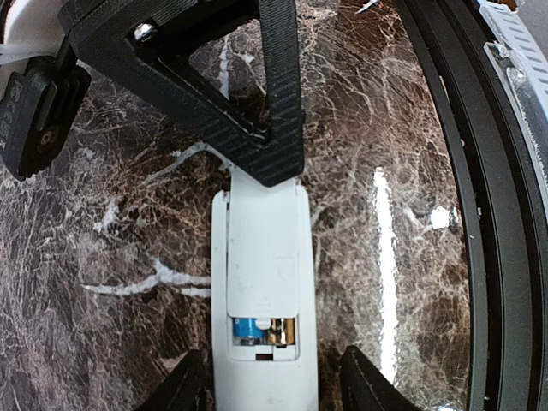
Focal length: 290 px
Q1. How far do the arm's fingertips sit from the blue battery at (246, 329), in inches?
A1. 0.7 inches.

